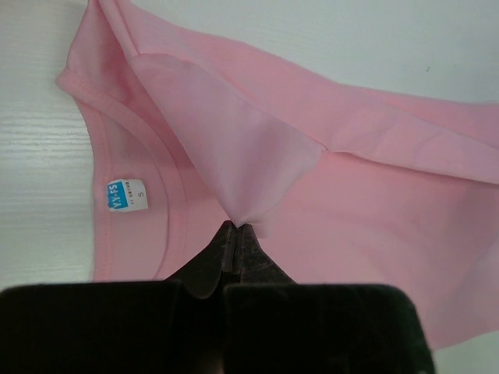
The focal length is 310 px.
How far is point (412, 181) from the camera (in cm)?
34.4
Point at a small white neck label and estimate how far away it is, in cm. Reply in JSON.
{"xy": [127, 196], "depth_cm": 23.3}
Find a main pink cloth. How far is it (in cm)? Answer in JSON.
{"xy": [366, 186], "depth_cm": 31.9}
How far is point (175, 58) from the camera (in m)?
0.21
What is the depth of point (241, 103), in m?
0.24
